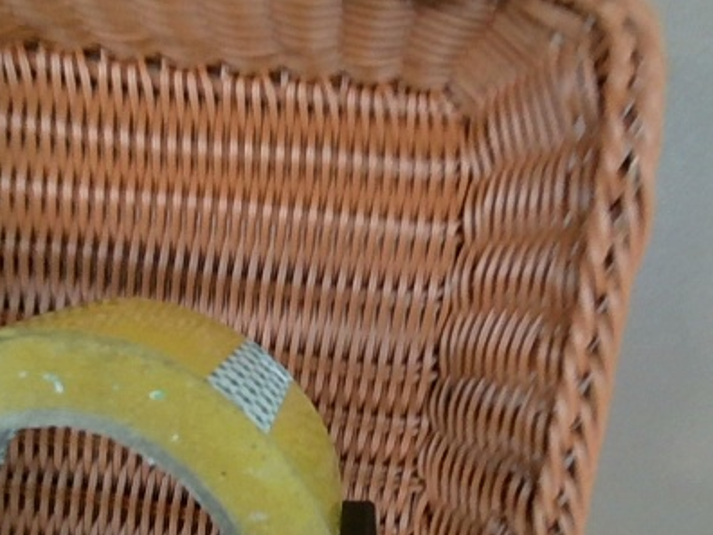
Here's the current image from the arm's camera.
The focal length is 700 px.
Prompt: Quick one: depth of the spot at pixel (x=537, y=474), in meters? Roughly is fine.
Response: 0.20 m

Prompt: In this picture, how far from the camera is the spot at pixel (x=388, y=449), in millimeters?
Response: 245 mm

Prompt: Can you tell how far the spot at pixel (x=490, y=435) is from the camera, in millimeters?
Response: 215 mm

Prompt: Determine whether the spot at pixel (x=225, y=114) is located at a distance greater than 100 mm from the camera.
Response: yep

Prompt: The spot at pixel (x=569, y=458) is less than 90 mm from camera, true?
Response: nope

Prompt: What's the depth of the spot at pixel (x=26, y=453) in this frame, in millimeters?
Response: 242 mm

